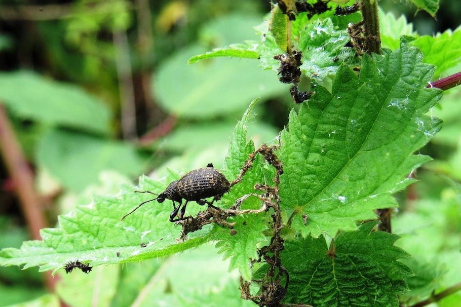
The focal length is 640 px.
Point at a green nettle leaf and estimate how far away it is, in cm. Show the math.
Position in the image: (357, 142)
Endpoints: (293, 227), (421, 55)
Size in the image = sqrt((421 - 293)**2 + (227 - 55)**2) = 214 px
Physical size ~ 3.6 cm
Distance = focal length * physical size / size in the image = 640 * 3.6 / 214 = 10.8 cm
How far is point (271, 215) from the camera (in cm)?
10.8
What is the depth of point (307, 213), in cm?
11.1
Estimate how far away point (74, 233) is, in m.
0.119
